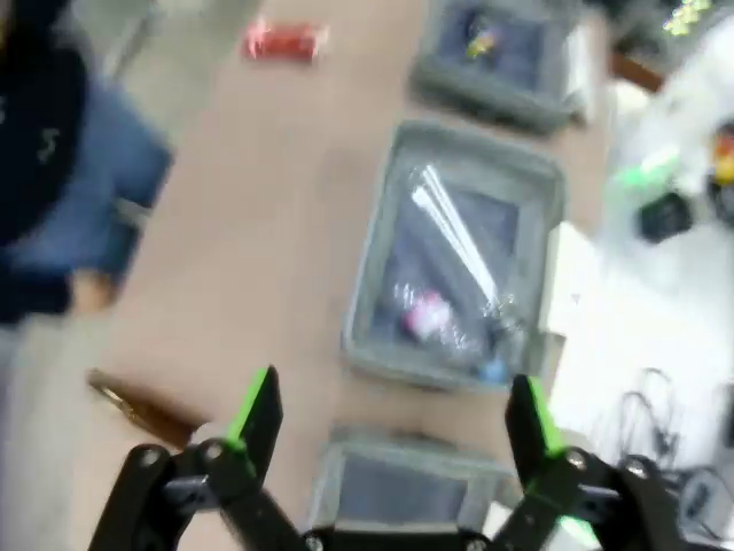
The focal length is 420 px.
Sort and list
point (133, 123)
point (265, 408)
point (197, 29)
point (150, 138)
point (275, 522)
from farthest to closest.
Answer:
point (197, 29) > point (150, 138) > point (133, 123) > point (265, 408) > point (275, 522)

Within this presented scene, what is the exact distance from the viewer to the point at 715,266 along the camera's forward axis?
2.222 ft

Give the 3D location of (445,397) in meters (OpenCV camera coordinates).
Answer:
(0.098, 0.145, 0.502)

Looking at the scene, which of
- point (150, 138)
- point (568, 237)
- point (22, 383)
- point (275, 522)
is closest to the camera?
point (275, 522)

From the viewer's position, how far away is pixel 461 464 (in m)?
0.396

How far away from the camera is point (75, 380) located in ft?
4.427

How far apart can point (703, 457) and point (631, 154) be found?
646 mm

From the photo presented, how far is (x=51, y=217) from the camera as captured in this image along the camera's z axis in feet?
1.577

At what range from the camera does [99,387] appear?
464 mm

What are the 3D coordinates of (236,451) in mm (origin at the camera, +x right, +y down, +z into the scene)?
(-34, 44, 98)

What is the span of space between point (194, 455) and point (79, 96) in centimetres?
57.9

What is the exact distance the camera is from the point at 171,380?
50.0cm

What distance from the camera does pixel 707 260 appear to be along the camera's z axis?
2.228ft

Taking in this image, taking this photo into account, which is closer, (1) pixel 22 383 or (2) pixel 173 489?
(2) pixel 173 489

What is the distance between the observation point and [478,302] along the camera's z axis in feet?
1.678

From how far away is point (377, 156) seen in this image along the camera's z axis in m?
0.551

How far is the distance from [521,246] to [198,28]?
1.884 meters

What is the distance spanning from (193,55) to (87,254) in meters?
1.415

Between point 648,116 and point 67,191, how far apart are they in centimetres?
98.2

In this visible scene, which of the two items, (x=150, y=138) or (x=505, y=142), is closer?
(x=505, y=142)

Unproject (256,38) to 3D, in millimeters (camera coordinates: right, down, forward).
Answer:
(-168, -367, 541)

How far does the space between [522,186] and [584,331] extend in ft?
0.999

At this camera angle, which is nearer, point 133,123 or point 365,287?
point 365,287
